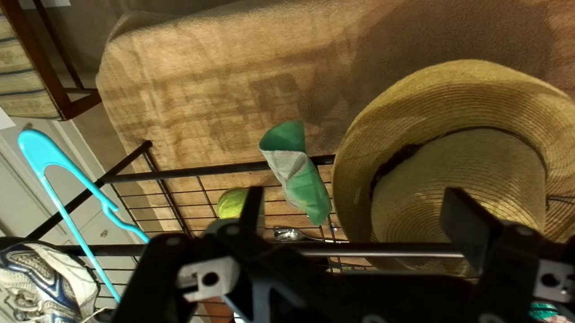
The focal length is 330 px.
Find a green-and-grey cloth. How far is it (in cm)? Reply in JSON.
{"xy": [296, 175], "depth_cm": 45.6}
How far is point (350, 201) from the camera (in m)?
0.467
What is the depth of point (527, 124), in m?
0.355
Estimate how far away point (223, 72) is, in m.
0.602
